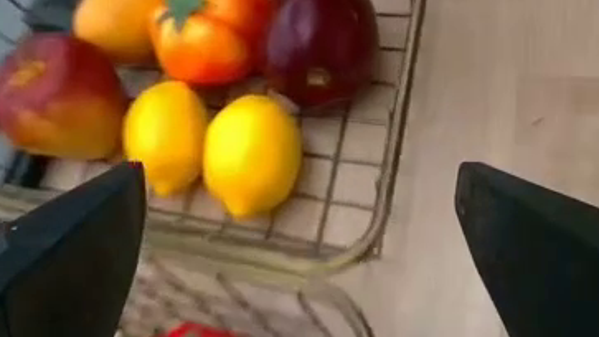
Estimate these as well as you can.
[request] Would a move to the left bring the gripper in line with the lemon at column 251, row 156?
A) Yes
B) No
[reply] A
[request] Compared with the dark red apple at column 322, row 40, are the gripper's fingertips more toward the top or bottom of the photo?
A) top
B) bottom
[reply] B
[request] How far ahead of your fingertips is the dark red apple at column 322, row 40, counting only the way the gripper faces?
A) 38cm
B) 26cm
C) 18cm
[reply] C
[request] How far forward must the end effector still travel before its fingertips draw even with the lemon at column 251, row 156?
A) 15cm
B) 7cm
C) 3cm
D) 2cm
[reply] A
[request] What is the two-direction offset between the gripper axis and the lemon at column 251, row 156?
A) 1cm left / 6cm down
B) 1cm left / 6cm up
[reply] A
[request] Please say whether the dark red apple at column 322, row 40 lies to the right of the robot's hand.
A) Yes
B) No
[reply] A
